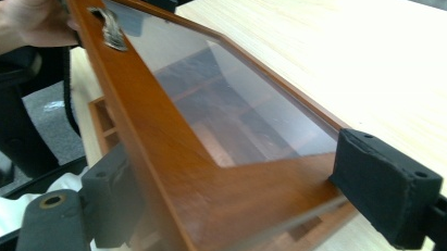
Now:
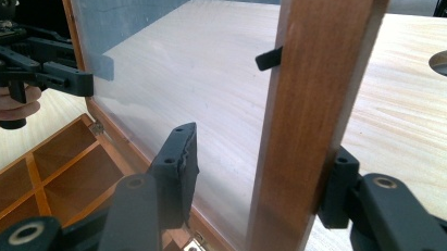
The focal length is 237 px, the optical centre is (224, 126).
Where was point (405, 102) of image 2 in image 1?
out of view
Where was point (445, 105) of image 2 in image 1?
out of view
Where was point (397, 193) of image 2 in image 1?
on the gripper
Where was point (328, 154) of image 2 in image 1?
on the gripper
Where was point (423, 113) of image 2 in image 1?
out of view
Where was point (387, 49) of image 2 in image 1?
out of view
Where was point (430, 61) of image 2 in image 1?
out of view
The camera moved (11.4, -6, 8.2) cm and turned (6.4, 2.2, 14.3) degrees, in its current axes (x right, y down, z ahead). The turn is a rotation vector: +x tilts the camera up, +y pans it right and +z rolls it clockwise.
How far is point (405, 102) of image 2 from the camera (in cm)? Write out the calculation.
In image 1: out of view, so can't triangulate
Depth by eye ≈ 21.9 cm
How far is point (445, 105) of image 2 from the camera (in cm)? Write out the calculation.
In image 1: out of view, so can't triangulate
Depth by eye ≈ 20.5 cm
